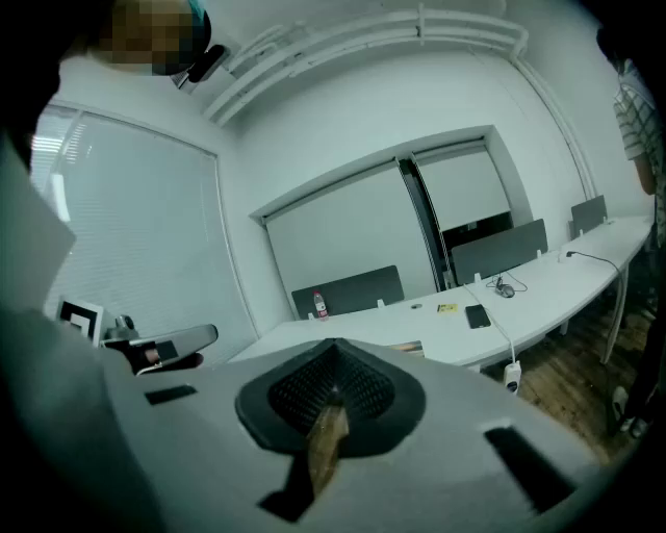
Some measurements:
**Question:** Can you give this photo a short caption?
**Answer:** A wide-angle view of a white office with a long desk by the window.

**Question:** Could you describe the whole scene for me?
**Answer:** A distorted wide-angle camera looks across a bright room with white walls, blinds and a wooden-looking floor. A long white desk with grey dividers holds a bottle, a dark phone and some cables. One person is partly visible at the top left with a blurred face, and another stands at the right edge.

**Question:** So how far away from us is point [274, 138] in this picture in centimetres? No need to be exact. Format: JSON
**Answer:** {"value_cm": 120}

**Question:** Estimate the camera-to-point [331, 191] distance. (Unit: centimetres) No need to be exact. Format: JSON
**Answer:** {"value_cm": 123}

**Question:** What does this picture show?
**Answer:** It shows a fisheye view of a white room with a long white desk, grey divider panels, covered windows and people partly visible at the edges.

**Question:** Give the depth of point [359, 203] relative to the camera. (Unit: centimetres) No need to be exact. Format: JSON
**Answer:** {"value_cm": 117}

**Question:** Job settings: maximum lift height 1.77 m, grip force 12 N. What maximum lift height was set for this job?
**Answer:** 1.77 m

